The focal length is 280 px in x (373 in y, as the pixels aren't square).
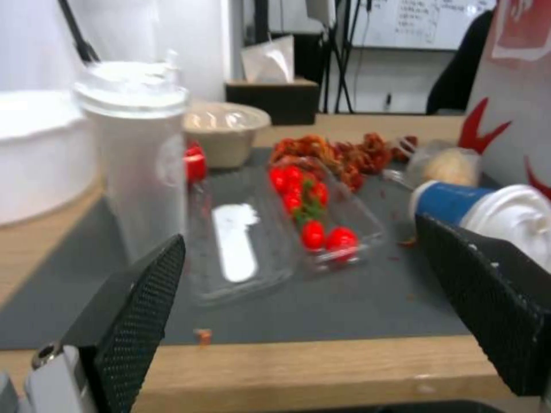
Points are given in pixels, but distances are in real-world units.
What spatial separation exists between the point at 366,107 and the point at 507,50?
103.71 inches

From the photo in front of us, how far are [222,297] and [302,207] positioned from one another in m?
0.142

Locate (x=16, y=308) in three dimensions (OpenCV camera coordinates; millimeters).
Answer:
(-233, 67, 252)

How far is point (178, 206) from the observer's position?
0.273 meters

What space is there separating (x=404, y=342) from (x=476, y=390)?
5.5cm

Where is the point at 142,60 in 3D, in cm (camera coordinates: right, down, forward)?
(-34.2, -28.8, 71.7)

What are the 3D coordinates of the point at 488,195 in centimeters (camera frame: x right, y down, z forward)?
(18.7, -0.9, 24.2)

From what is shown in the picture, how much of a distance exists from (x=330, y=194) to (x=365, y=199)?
0.064 metres

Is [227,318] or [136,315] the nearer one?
[136,315]

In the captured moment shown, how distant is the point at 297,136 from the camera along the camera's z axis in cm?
65.5

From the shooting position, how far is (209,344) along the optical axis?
230mm

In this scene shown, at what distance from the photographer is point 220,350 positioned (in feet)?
0.744

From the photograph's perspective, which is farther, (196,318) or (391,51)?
(391,51)

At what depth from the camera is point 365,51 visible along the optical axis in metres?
2.714

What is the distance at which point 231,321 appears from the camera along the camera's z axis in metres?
0.247

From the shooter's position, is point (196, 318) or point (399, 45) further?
point (399, 45)

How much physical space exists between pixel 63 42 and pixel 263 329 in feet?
2.550

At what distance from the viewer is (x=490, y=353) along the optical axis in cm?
8.0

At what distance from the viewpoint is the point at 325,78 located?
2.241m

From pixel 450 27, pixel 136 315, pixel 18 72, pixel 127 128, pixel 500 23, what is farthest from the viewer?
pixel 450 27

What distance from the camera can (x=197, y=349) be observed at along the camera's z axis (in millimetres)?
228

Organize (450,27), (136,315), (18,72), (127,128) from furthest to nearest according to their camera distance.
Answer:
(450,27)
(18,72)
(127,128)
(136,315)

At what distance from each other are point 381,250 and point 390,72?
2.903 meters
